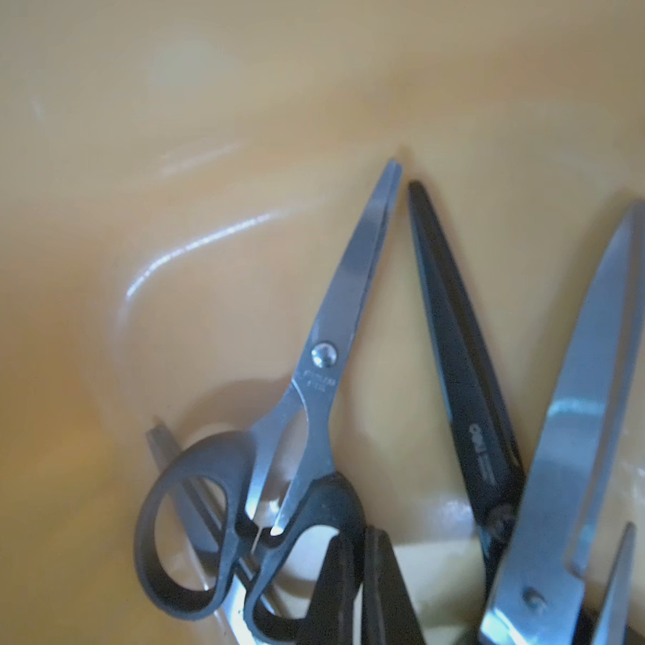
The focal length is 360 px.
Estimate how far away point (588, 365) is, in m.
0.08
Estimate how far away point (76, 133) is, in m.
0.09
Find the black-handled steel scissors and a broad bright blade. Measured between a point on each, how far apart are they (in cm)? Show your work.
Black-handled steel scissors: at (230, 458), depth: about 9.6 cm
Broad bright blade: at (535, 599), depth: about 8.3 cm
Offset in the image plane: about 7.9 cm
Depth offset = 9.6 - 8.3 = 1.3 cm
Distance = sqrt(offset in the image plane^2 + depth offset^2) = sqrt(7.9^2 + 1.3^2) = 8.0 cm
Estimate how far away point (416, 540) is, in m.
0.10
